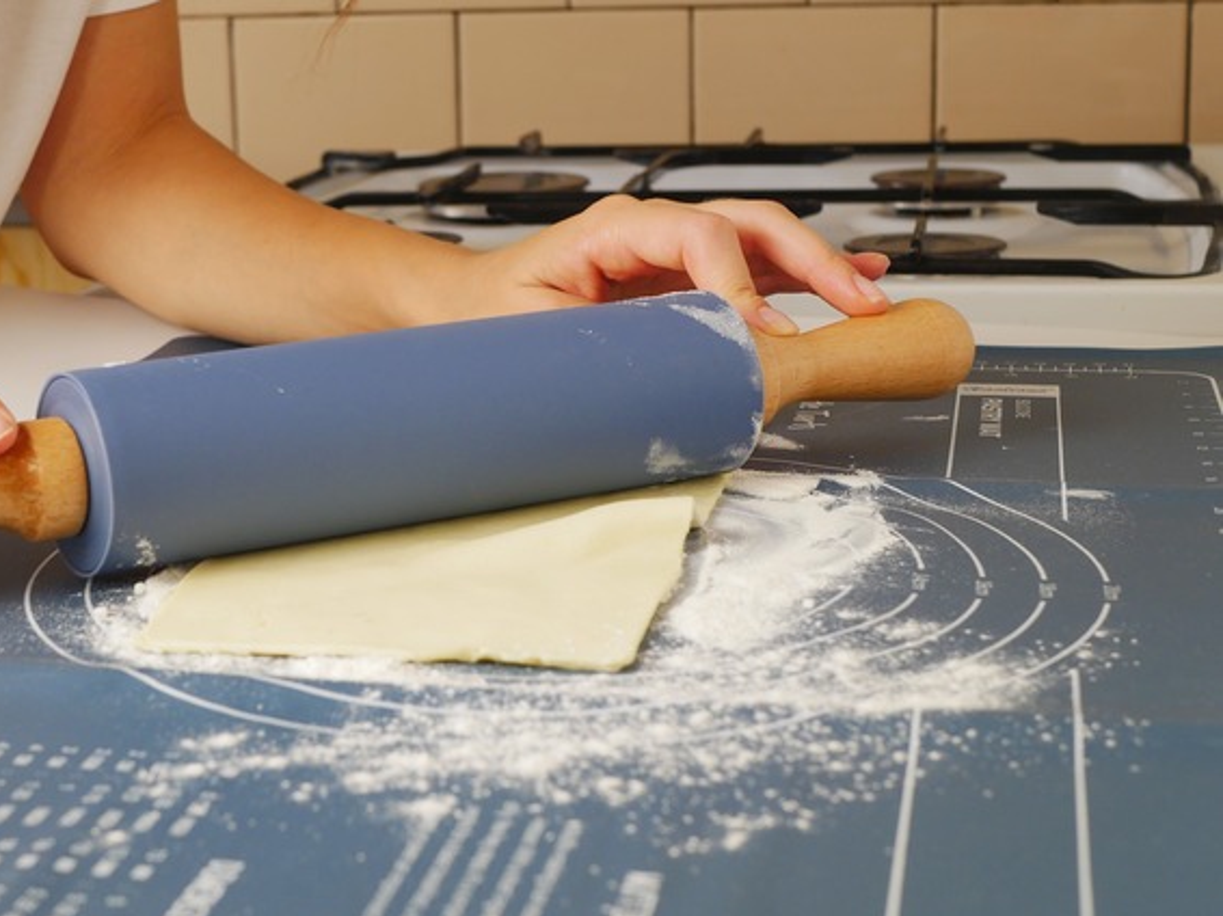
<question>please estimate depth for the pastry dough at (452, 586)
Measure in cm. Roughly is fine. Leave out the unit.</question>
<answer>80</answer>
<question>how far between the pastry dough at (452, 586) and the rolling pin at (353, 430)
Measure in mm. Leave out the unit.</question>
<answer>58</answer>
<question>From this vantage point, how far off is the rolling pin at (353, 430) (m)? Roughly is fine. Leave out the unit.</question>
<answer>0.83</answer>
